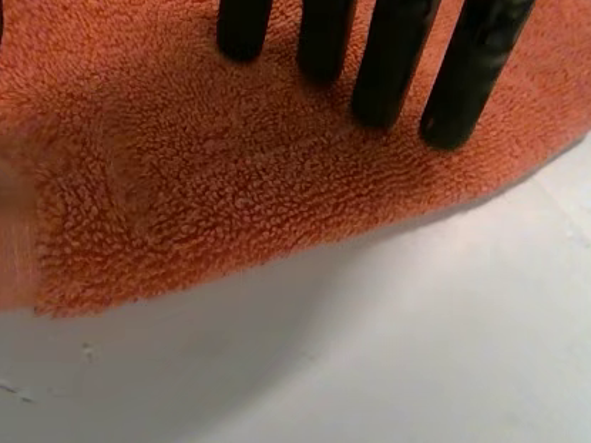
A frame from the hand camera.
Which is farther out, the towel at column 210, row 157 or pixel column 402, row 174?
Pixel column 402, row 174
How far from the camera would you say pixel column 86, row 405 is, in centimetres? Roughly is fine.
11cm
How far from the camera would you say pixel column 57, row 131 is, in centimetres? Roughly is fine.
13cm
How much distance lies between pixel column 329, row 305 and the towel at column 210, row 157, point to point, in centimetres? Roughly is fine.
5cm
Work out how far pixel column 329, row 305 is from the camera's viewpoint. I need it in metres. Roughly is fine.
0.15m
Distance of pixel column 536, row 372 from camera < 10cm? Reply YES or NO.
NO
